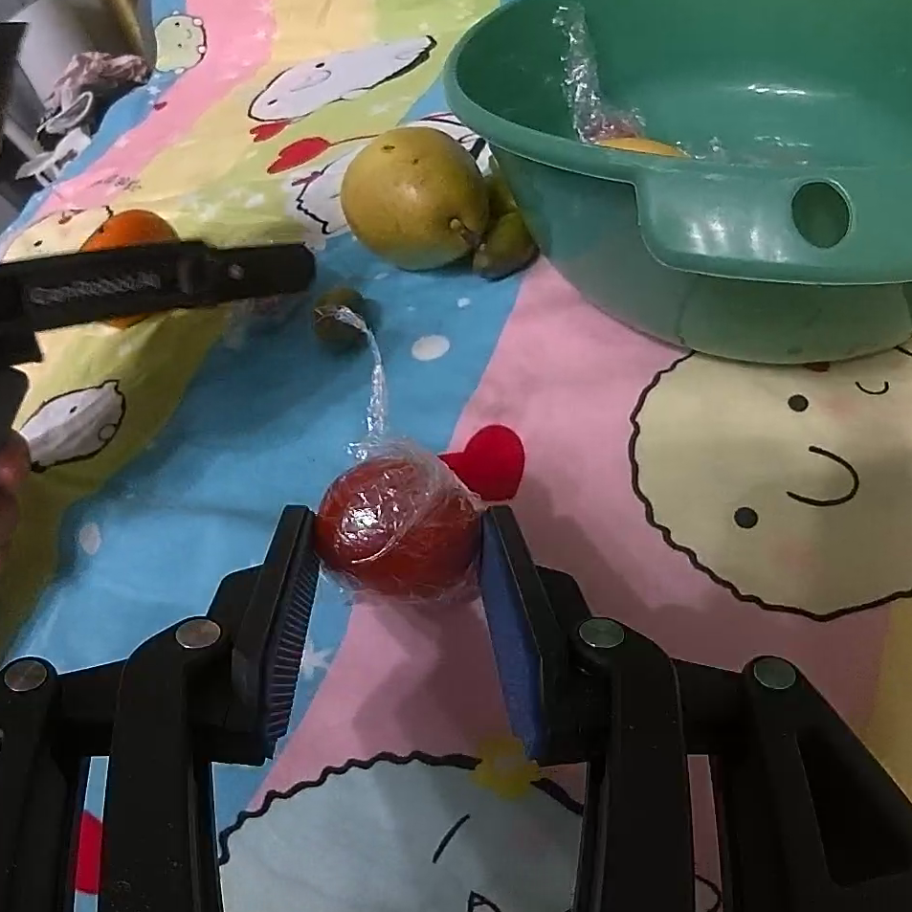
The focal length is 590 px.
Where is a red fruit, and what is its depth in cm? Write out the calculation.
Position in the image: (398, 525)
Edge pixels: (316, 526), (478, 526)
Size in pixels = 478 − 316 = 162 px
Physical size ≈ 3.3 cm
Distance from the camera = focal length × physical size ÷ size in pixels = 590 × 3.3 ÷ 162 = 12.0 cm
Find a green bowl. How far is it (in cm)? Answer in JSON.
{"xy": [860, 120], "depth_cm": 18.0}
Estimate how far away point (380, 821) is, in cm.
9.9
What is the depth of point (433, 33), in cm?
49.0
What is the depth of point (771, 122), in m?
0.207
